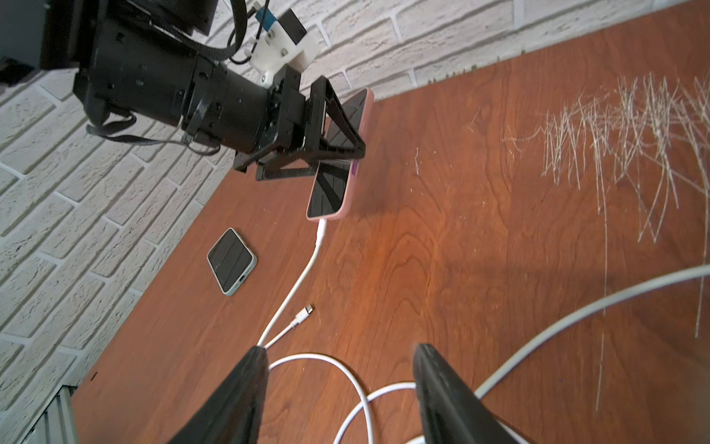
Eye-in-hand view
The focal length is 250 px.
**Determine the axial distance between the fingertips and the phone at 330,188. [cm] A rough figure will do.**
19

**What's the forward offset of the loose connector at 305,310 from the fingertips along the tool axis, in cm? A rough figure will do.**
17

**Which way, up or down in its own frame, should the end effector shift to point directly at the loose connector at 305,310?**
down

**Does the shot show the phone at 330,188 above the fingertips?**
yes

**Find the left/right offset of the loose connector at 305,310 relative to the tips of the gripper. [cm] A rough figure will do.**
5 left

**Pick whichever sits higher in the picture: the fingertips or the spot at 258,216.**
the spot at 258,216

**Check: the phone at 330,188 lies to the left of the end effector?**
yes

